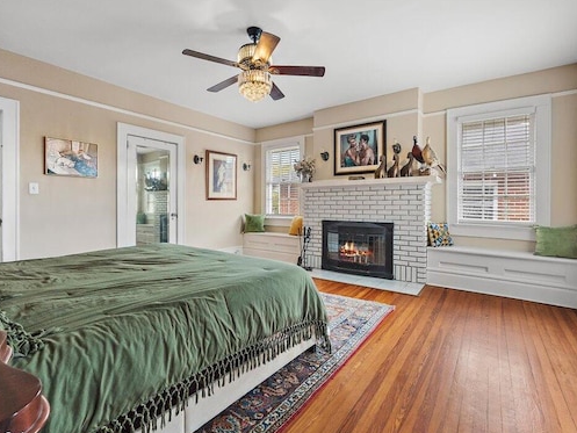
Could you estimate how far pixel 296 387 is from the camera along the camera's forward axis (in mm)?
1875

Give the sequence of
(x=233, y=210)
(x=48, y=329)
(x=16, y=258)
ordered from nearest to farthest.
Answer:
1. (x=48, y=329)
2. (x=16, y=258)
3. (x=233, y=210)

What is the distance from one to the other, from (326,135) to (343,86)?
1.02 m

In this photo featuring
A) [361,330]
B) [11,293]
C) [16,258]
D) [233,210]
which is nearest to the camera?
[11,293]

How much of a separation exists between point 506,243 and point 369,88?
2681 millimetres

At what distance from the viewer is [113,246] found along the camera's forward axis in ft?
13.2

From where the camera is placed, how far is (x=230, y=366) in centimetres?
150

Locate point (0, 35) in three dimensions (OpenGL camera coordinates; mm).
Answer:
(-2723, 1715, -2827)

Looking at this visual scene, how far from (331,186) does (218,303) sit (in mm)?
3633

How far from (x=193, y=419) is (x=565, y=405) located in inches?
78.5

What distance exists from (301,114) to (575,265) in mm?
4175

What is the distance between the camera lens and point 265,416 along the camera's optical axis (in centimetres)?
162

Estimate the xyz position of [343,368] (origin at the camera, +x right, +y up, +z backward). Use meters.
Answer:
(0.37, -1.03, -2.11)

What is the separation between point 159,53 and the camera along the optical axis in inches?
126

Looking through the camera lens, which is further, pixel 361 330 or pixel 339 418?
pixel 361 330

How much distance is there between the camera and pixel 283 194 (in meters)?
6.04

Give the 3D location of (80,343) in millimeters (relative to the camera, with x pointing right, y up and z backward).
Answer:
(-695, -422, -1021)

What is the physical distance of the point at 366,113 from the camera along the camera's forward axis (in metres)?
4.67

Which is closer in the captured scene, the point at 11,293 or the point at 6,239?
the point at 11,293

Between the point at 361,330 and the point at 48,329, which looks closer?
the point at 48,329

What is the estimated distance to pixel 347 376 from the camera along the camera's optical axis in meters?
2.01

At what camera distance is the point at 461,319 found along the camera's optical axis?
2973mm

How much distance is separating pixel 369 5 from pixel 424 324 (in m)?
2.78
